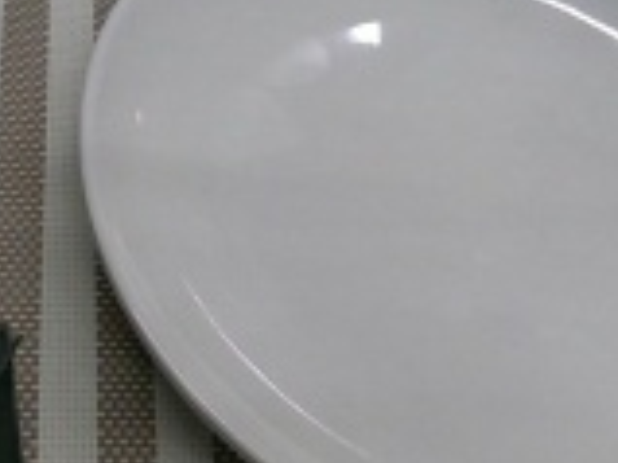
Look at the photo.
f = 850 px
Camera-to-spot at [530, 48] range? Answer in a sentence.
Seen from the camera, the spot at [530, 48] lies at a depth of 0.255 m.

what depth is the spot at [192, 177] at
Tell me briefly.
The spot at [192, 177] sits 0.201 m from the camera.

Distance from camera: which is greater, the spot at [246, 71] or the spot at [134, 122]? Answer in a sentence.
Between the spot at [246, 71] and the spot at [134, 122], the more distant from the lens is the spot at [246, 71].

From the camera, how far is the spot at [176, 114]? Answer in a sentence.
Looking through the camera, the spot at [176, 114] is about 0.206 m away.

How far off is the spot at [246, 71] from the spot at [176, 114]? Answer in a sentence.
Measured in 3D, the distance from the spot at [176, 114] to the spot at [246, 71] is 0.028 m.

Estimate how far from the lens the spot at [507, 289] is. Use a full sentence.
The distance between the camera and the spot at [507, 289] comes out to 0.206 m.

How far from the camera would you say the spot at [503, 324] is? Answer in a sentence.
From the viewpoint of this photo, the spot at [503, 324] is 0.200 m away.

